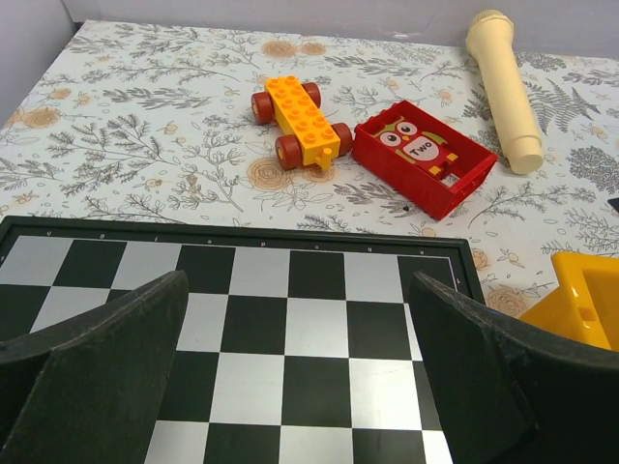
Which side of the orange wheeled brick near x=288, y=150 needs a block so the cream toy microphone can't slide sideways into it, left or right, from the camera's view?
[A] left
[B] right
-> [B]
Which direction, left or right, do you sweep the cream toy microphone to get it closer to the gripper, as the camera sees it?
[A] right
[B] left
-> [B]
